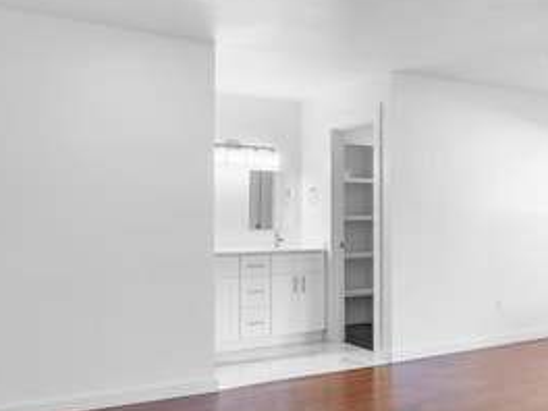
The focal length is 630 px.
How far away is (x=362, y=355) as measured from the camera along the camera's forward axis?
5476mm

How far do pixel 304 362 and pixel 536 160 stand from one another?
10.1ft

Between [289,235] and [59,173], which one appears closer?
[59,173]

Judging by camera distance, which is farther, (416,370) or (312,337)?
(312,337)

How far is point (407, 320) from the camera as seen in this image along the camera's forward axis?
17.4 ft

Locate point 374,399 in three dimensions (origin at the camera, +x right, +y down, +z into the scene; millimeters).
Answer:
(697, 1319, 4189)

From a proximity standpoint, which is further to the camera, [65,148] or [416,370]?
[416,370]

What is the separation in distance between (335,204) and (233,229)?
42.1 inches

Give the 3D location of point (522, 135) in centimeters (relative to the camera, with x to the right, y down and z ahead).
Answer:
(248, -69, 598)

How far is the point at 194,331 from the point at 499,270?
3024 mm

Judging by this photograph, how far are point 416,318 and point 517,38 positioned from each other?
248cm

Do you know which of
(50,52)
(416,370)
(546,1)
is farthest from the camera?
(416,370)

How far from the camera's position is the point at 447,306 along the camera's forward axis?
5.52 m

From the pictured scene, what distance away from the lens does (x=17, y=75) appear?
13.3 ft

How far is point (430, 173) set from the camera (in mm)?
5443

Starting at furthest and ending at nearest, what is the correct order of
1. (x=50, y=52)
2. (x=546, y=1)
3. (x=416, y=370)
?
(x=416, y=370) → (x=50, y=52) → (x=546, y=1)

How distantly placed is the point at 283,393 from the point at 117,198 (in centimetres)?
175

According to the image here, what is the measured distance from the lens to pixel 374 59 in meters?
4.90

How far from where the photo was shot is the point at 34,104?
161 inches

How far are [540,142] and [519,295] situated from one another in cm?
157

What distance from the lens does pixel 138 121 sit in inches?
172

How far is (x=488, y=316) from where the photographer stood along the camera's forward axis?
5.74 metres

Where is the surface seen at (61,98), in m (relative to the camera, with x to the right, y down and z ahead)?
(-1.31, -0.67, 4.16)
